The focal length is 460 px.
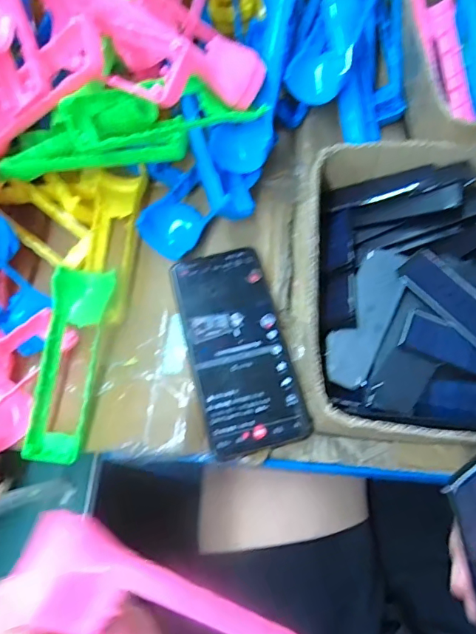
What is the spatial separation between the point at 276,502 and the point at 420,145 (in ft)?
0.994

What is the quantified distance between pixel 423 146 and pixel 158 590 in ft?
1.130

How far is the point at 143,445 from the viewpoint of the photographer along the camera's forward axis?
1.143 ft

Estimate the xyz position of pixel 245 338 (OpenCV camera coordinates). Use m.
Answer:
(0.006, 0.017, 0.362)

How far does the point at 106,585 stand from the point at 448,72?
471 mm

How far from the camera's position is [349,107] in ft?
1.314

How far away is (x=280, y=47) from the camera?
1.257 ft

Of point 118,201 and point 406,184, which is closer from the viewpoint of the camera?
point 406,184

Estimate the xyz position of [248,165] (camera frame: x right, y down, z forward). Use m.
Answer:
(0.009, -0.126, 0.379)

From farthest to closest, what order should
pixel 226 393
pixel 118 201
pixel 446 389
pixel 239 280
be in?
pixel 118 201 → pixel 239 280 → pixel 226 393 → pixel 446 389

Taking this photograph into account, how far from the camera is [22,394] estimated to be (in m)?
0.388

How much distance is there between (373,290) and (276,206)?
14.1cm

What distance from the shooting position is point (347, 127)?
40.4cm

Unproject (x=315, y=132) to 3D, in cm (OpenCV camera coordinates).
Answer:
(7.6, -18.2, 45.0)

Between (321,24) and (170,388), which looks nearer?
(170,388)

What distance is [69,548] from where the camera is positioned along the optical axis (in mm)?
204

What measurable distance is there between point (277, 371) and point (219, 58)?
0.252m

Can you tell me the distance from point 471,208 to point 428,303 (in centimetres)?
8.5

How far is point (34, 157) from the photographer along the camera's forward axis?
0.376 m

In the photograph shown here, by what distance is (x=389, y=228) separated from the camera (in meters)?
0.348

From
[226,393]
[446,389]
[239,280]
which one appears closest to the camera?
[446,389]

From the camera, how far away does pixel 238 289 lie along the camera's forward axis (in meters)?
0.376

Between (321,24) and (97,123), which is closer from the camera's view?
(97,123)
